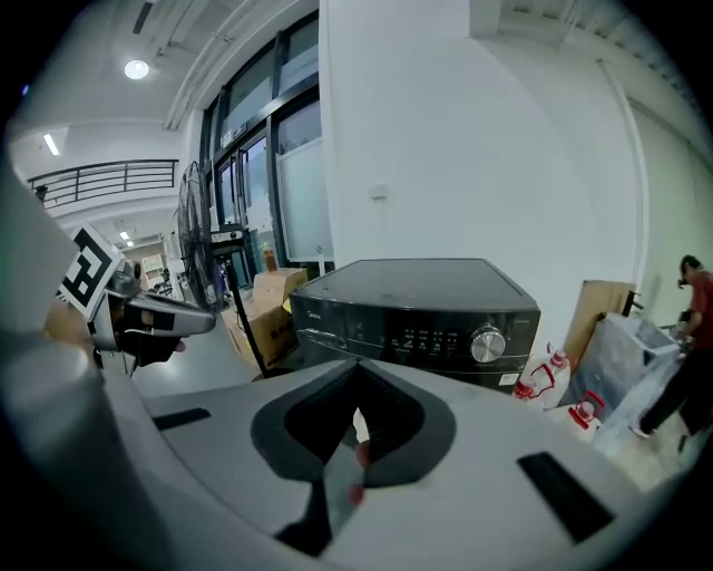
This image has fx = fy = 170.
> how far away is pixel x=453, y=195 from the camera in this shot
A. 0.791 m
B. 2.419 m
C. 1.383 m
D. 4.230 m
A.
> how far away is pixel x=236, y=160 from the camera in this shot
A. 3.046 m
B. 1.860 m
B.
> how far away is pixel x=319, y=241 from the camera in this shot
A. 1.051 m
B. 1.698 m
B.
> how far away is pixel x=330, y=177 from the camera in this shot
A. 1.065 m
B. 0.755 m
A.
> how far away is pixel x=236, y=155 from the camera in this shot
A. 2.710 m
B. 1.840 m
B.
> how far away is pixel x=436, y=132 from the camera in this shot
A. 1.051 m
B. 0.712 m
B.
